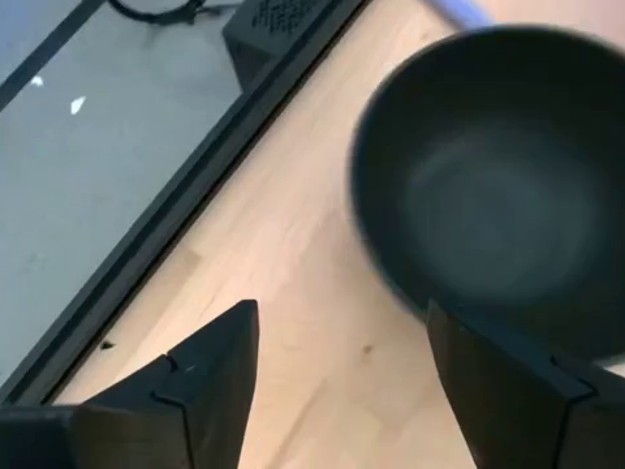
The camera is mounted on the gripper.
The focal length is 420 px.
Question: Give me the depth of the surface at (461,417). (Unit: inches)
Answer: Around 3.5 in.

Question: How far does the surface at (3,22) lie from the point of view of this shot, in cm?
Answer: 136.4 cm.

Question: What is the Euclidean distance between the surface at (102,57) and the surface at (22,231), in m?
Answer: Around 0.572 m.

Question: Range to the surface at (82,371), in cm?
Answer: It's 23.2 cm away.

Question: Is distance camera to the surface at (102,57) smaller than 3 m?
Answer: yes

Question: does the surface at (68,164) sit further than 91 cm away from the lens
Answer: yes

